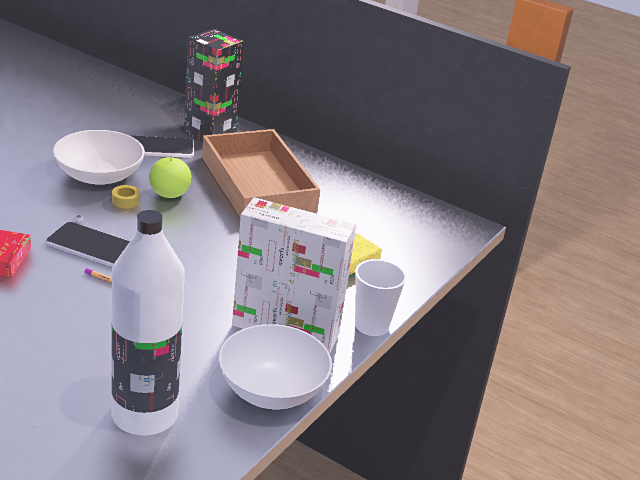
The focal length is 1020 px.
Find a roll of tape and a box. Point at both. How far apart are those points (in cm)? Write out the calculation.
Roll of tape: pixel (125, 196), depth ≈ 182.4 cm
Box: pixel (212, 84), depth ≈ 194.8 cm
Offset in the image plane ≈ 26.2 cm
Depth offset = 194.8 - 182.4 = 12.4 cm
Distance = √(offset in the image plane² + depth offset²) = √(26.2² + 12.4²) = 29.0 cm
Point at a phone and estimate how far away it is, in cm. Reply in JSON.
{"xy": [87, 243], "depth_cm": 167.3}
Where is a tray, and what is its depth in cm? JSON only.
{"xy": [259, 170], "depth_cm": 195.2}
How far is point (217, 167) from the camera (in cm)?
189.3
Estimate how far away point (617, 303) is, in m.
3.28
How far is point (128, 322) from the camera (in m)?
1.24
